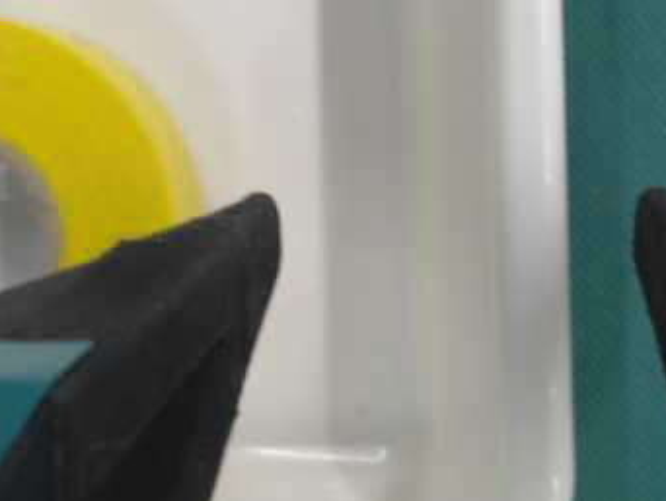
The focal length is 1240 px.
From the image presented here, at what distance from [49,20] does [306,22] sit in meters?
0.047

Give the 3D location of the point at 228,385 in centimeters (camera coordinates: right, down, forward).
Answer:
(-1.2, 1.5, 14.5)

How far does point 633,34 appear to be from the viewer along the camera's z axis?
0.212 m

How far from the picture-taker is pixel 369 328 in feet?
0.726

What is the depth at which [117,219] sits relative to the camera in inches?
8.09

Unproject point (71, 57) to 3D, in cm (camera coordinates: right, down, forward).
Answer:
(-4.3, -3.2, 20.4)

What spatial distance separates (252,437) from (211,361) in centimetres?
8.4

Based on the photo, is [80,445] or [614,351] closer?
[80,445]

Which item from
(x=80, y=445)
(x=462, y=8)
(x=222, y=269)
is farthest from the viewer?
(x=462, y=8)

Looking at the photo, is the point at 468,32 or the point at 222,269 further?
the point at 468,32

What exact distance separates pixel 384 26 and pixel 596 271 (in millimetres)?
57

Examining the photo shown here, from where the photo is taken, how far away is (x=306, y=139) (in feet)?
0.722

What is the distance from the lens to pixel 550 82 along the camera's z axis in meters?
0.174

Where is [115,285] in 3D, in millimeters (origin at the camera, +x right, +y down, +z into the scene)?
(-21, 3, 123)

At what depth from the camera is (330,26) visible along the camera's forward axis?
21.8 centimetres

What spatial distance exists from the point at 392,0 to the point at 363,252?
4.5cm

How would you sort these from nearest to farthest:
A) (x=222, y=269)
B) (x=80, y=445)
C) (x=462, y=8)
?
1. (x=80, y=445)
2. (x=222, y=269)
3. (x=462, y=8)

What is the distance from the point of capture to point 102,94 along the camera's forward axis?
0.669 feet

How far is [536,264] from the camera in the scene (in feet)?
0.577

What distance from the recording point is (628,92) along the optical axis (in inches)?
8.37

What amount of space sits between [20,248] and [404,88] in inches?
2.82

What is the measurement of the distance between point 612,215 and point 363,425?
0.189 ft

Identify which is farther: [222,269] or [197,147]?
[197,147]
